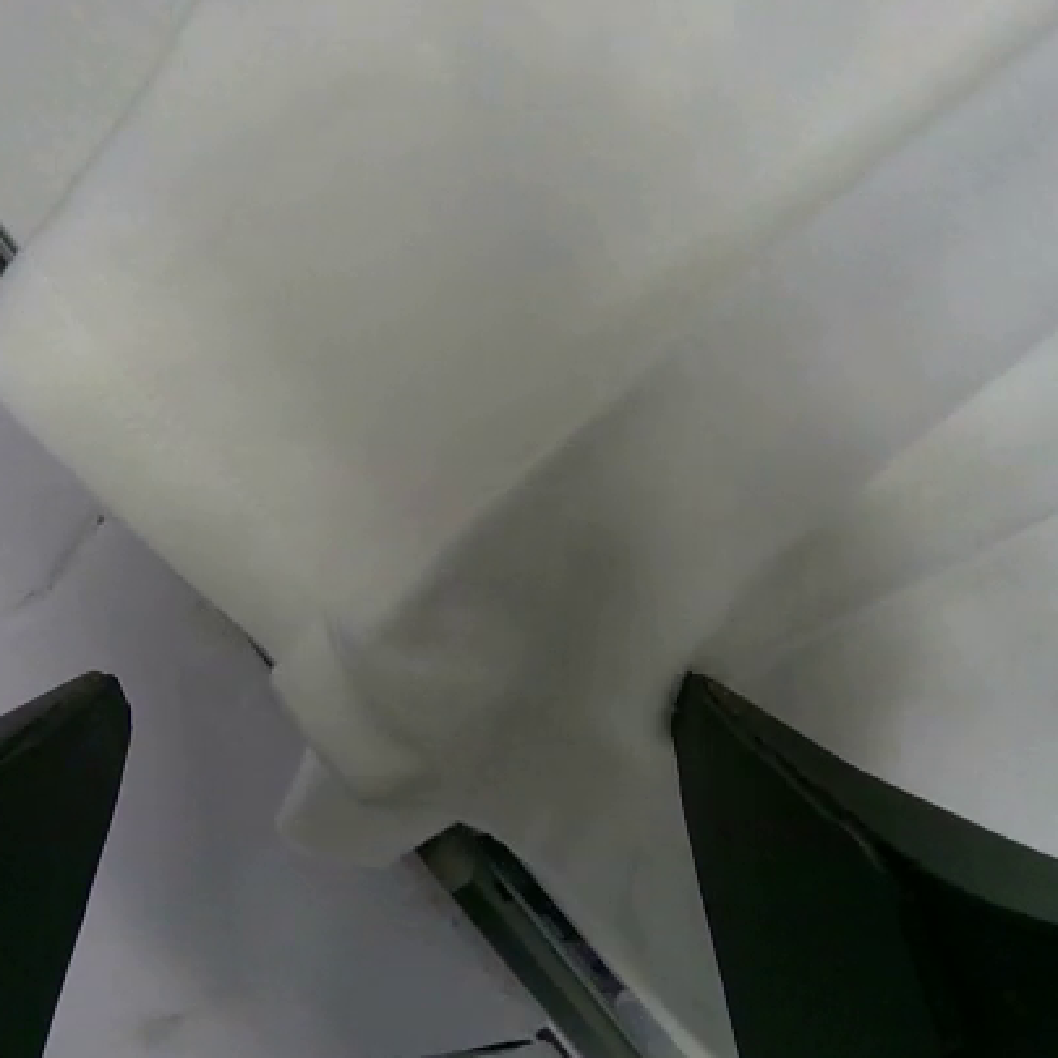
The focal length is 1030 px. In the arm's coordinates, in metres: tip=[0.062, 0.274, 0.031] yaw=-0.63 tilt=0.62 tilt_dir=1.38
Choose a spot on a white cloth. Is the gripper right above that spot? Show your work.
White cloth: pixel (555, 322)
Spot straight below the gripper: (411, 683)
Gap right in the picture ≈ 0.017 m
Gap up in the picture ≈ 0.053 m
Picture right, in the arm's axes = (cos(yaw), sin(yaw)) = (cos(-0.63), sin(-0.63)) = (0.808, -0.589)
Picture up, in the arm's axes = (-sin(yaw), cos(yaw)) = (0.589, 0.808)
Move = gap right × picture right + gap up × picture up = 0.017 × (0.808, -0.589) + 0.053 × (0.589, 0.808) = (0.045, 0.033) m
Goal = tip + move = (0.062, 0.274) + (0.045, 0.033) = (0.107, 0.307) m
Distance to move = √(0.045² + 0.033²) = 0.056 m
Lined up (within 0.02 m)? 0.056 ≥ 0.02, so no
